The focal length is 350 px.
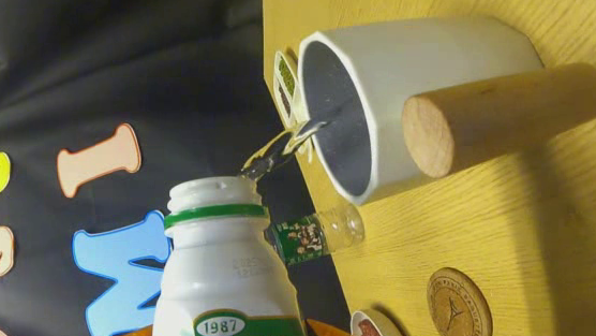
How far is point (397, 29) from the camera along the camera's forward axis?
10.9cm

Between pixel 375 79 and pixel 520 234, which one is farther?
pixel 520 234

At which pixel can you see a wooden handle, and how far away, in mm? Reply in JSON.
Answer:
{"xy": [500, 114], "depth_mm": 66}

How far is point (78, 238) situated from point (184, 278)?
2.952 feet

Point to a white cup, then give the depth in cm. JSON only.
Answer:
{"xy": [403, 75], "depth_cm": 9.8}

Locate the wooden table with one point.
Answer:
[566,235]

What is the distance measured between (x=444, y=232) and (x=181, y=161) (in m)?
0.774

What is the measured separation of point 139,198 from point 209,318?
85.5cm

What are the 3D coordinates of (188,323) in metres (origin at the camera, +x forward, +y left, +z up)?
(0.090, 0.031, -0.052)

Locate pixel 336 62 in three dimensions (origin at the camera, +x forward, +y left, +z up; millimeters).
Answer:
(109, -13, 39)

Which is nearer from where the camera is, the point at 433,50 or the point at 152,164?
the point at 433,50

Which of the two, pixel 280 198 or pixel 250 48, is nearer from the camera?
pixel 280 198

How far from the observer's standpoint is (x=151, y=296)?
2.411 ft

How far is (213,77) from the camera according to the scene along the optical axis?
1025 mm

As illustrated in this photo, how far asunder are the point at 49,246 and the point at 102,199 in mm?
228

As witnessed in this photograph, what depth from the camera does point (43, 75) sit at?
839mm

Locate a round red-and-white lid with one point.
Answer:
(384, 335)

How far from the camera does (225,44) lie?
3.313 feet

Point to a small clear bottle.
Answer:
[317, 235]

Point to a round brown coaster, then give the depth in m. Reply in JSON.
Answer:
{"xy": [458, 309], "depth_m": 0.240}

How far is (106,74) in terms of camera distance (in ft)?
3.051

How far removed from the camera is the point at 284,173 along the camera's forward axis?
2.927 feet

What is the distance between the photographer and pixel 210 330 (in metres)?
0.088
